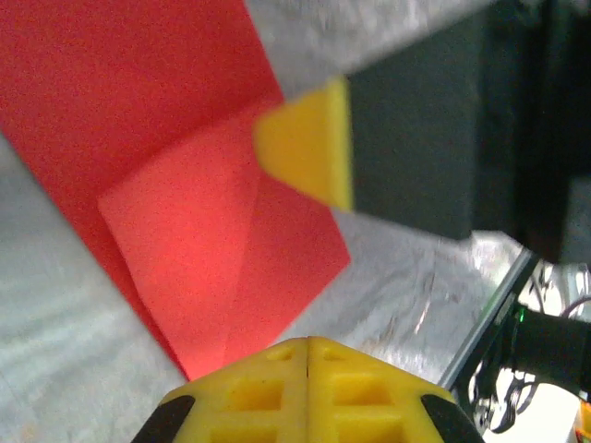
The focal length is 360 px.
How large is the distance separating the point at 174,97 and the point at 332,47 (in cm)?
9.0

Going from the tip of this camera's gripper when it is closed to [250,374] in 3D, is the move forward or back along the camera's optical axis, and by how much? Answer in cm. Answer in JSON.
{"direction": "back", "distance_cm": 2.2}

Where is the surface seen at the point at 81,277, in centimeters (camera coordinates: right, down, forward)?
(-6.8, 1.7, 11.2)

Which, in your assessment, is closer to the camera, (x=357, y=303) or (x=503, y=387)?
(x=357, y=303)

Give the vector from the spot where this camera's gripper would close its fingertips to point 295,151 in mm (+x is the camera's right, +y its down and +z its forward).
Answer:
(-2, -55, 9)

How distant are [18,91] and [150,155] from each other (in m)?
0.04

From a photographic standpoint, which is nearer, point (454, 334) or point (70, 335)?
point (70, 335)

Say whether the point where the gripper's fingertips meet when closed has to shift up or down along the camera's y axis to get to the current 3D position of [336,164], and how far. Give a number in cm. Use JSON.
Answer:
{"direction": "up", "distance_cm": 5.0}

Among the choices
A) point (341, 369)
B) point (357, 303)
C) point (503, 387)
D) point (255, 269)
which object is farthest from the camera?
point (503, 387)

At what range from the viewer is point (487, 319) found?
0.33 m

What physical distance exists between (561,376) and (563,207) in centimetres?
29.3

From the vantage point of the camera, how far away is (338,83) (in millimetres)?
87

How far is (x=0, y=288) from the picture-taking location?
0.10 m

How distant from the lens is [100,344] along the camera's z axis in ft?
0.38

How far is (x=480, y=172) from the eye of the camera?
9.7cm

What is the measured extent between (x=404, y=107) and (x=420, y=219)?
29 mm

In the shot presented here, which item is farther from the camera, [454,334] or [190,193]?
[454,334]

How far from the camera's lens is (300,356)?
0.08m

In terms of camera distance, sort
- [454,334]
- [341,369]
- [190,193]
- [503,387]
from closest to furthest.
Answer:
[341,369], [190,193], [454,334], [503,387]

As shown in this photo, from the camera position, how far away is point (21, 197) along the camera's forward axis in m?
0.10

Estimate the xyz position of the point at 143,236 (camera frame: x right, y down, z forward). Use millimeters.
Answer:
(-54, 5, 124)

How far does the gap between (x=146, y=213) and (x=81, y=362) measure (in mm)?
51

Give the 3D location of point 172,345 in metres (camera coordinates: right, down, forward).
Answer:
(-0.047, 0.046, 0.133)

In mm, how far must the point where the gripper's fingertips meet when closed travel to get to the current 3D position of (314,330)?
91

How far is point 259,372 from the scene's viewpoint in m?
0.07

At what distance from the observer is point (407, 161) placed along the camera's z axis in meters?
0.09

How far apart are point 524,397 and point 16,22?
480 mm
